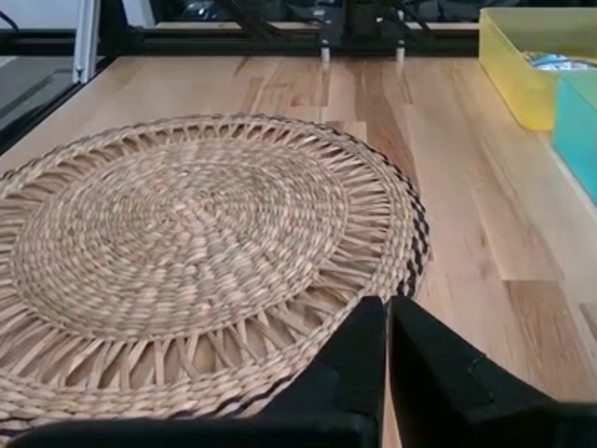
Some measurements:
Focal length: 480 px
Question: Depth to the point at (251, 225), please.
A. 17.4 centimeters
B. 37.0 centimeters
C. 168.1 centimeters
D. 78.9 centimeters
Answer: B

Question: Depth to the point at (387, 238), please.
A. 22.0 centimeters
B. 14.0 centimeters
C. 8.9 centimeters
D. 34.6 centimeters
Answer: D

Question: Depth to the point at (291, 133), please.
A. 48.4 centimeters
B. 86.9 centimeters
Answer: A

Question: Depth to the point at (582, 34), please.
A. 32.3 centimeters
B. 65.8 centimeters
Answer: B

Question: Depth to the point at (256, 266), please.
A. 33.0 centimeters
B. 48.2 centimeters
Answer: A

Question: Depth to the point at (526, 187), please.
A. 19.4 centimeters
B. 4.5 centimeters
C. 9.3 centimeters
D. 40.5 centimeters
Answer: D

